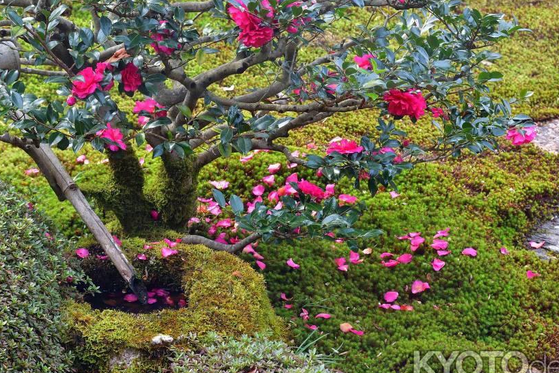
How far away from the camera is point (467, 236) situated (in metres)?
3.96

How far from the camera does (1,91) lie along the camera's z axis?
2.44 m

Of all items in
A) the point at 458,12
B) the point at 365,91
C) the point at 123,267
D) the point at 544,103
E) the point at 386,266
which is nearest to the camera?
the point at 365,91

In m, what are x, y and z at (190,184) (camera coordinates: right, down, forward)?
(-0.51, -0.01, 3.46)

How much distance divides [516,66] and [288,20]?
4.11 metres

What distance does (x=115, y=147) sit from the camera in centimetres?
303

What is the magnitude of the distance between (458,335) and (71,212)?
2472 millimetres

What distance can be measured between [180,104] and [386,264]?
1.65 meters

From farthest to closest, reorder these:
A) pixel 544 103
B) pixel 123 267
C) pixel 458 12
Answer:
pixel 458 12
pixel 544 103
pixel 123 267

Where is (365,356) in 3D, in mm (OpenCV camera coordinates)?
(446, 879, 3130)

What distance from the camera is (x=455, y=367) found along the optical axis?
307 centimetres

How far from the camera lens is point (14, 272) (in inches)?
95.4

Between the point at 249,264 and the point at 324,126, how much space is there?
1.99m

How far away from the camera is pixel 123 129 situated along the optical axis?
2742 mm

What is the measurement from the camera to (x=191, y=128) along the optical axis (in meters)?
2.81

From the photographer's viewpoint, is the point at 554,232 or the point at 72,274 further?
the point at 554,232

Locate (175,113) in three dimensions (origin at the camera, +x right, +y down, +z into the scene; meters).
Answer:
(-0.57, -0.40, 3.31)

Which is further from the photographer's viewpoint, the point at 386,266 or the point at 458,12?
the point at 458,12

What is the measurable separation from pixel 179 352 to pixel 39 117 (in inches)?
43.6

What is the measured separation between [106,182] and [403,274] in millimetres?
1845

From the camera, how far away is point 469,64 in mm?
2894

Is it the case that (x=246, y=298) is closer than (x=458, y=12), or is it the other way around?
(x=246, y=298)

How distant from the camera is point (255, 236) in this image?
3.09 m
